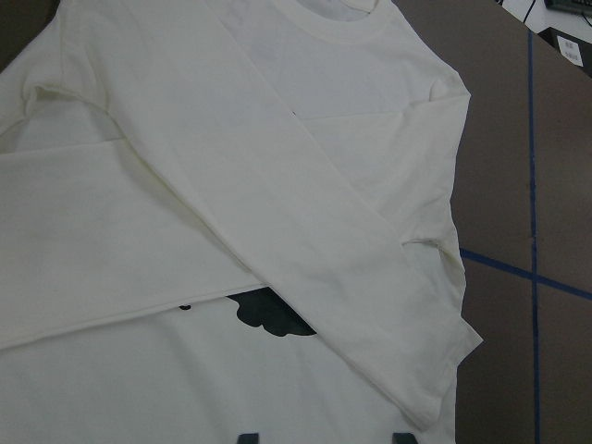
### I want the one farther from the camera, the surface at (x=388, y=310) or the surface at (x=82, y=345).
surface at (x=388, y=310)

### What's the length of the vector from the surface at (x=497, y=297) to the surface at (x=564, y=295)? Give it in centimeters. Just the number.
15.2

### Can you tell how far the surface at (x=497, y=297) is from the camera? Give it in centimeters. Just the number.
51.5

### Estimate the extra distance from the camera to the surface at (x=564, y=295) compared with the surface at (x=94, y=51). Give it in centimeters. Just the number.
27.3

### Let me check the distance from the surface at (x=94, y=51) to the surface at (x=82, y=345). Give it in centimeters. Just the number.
21.2

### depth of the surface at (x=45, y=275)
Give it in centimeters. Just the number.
27.6

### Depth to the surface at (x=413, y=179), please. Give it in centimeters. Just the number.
47.1

